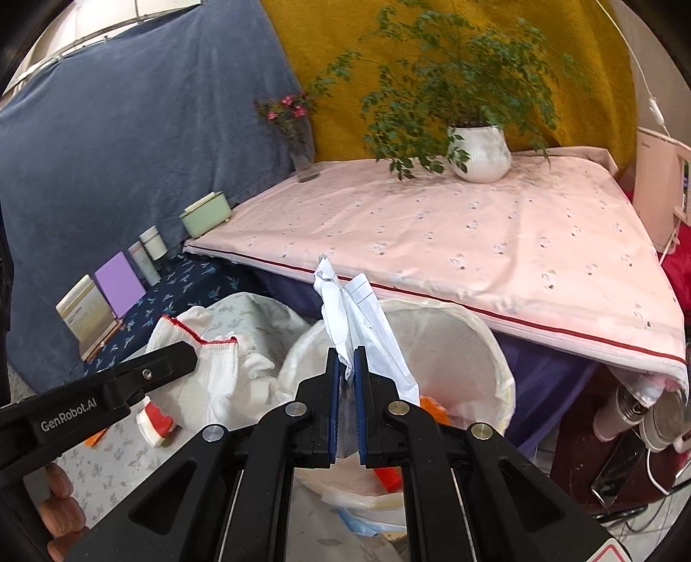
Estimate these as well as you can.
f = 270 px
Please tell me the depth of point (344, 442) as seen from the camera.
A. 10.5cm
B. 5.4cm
A

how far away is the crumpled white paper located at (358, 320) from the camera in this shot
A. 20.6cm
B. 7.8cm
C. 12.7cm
C

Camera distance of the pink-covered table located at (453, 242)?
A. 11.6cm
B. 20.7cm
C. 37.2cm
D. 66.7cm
C

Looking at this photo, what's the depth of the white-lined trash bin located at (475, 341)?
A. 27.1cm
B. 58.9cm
A

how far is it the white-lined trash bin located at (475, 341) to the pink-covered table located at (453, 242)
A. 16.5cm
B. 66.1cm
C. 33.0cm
A

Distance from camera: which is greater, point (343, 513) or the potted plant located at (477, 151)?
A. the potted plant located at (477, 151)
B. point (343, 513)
A

